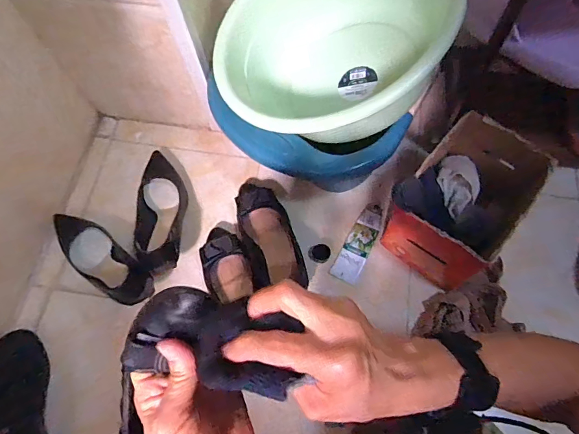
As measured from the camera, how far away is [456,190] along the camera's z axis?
58.7 cm

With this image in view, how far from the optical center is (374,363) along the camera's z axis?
25.1 centimetres

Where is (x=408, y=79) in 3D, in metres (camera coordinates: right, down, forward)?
(0.146, -0.168, 0.472)

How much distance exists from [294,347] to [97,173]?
0.67m

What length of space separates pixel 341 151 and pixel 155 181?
35.0cm

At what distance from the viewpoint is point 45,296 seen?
691 millimetres

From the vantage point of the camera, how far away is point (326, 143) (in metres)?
0.59

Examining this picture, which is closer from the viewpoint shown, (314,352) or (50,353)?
(314,352)

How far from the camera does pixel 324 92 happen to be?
0.66 metres

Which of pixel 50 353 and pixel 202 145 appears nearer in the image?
pixel 50 353

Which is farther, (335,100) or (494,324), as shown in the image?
(335,100)

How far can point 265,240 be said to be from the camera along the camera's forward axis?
0.68 m

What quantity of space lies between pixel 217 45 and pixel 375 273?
449 millimetres

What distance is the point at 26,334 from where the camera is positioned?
0.65m

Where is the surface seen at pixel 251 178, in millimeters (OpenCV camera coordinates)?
(-69, -72, 740)

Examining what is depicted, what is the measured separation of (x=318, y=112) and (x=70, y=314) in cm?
52.8

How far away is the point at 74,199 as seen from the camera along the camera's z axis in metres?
0.75

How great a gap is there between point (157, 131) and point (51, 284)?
0.33 metres

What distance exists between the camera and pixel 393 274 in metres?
0.66

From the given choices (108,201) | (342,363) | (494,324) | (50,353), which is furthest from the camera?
(108,201)

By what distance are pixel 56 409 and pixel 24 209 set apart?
0.32 meters

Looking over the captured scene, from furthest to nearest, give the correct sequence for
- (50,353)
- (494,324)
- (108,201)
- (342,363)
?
(108,201) > (50,353) > (494,324) > (342,363)

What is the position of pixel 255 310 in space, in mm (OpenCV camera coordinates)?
(-22, 62, 262)
